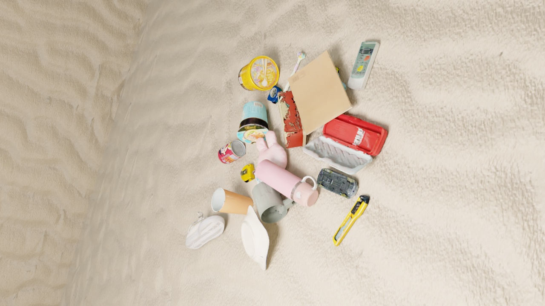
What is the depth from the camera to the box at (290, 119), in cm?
117.4
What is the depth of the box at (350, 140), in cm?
101.6
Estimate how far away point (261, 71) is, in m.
1.32
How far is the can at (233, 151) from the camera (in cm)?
142.1
